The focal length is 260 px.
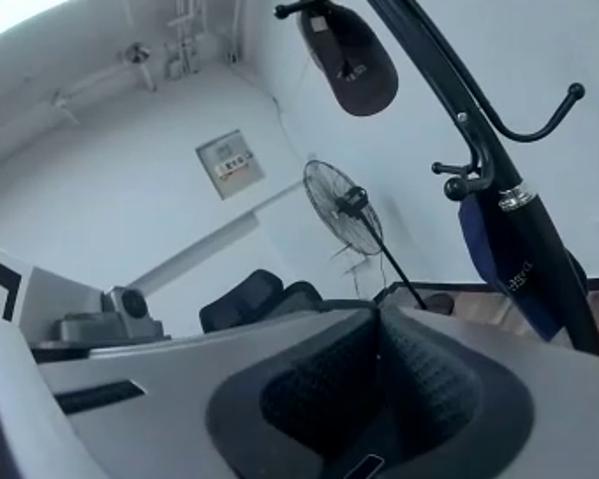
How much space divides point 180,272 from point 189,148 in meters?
1.142

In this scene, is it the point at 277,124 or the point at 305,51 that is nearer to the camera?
the point at 305,51

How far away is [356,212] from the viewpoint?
187.3cm

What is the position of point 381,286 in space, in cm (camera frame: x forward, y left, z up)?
(278.3, -84.3, -51.7)

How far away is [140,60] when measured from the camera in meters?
1.882

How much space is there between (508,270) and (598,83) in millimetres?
881

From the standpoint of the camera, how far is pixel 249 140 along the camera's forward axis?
266.4 centimetres

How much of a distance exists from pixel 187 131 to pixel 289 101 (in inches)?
41.61

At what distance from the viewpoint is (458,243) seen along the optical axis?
5.290ft

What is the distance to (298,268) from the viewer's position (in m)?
2.761

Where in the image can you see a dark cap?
(351, 66)

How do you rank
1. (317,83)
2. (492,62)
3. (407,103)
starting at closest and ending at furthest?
1. (492,62)
2. (407,103)
3. (317,83)

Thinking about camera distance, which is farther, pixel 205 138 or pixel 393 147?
pixel 205 138

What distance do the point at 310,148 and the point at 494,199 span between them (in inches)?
95.01

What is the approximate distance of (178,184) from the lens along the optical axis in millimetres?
2499

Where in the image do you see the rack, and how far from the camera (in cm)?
(545, 257), 27.0 cm

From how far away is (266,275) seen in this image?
47.48 inches

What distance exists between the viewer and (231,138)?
8.610 ft

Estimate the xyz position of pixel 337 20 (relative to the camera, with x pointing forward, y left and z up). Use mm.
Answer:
(428, -53, 441)
